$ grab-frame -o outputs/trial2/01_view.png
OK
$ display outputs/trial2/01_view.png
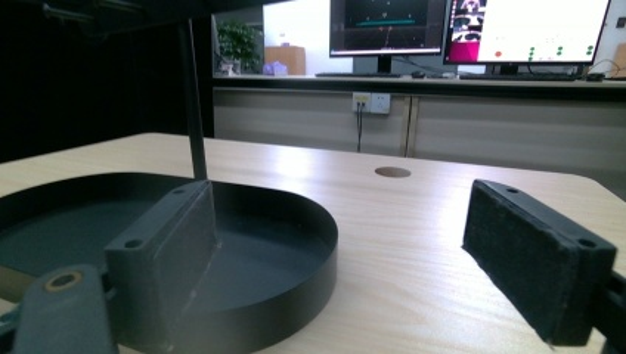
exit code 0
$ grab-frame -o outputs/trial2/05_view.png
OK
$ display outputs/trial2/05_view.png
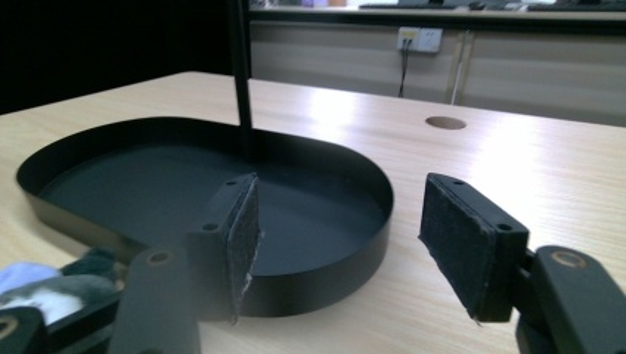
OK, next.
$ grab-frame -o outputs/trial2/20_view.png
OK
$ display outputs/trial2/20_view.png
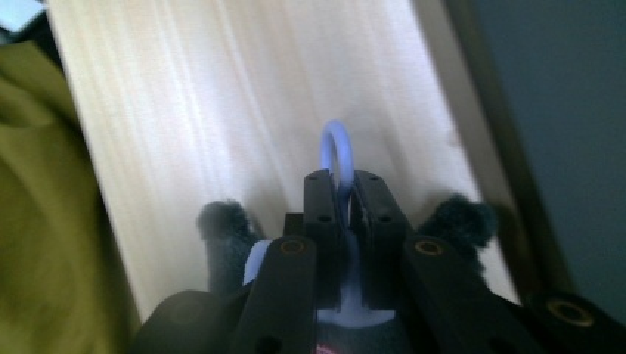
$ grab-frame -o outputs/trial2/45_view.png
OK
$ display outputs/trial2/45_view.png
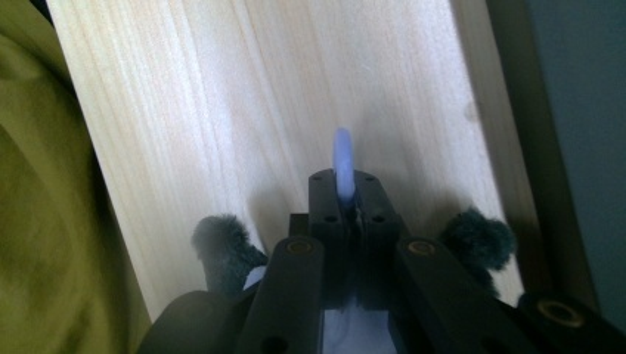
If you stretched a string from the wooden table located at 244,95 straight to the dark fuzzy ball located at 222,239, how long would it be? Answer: 0.2 feet
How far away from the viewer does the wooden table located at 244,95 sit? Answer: 0.4 feet
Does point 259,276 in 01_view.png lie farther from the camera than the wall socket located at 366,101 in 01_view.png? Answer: No
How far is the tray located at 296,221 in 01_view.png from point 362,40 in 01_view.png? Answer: 5.5 feet
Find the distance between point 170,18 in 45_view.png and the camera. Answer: 0.4 feet
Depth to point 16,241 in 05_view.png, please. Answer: 0.7 feet
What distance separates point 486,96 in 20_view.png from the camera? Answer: 0.3 feet
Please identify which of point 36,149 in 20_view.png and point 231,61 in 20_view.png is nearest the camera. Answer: Point 231,61 in 20_view.png
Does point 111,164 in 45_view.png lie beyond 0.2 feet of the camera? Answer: Yes
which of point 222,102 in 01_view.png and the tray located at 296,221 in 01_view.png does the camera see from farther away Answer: Point 222,102 in 01_view.png
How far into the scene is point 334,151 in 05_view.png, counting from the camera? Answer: 0.9 feet
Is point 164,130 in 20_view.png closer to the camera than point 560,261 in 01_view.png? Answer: No
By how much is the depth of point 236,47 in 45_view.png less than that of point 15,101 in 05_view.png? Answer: 1.8 feet
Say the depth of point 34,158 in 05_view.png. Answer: 0.8 feet
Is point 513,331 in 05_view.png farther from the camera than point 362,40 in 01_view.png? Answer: No
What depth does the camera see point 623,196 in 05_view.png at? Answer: 0.9 feet
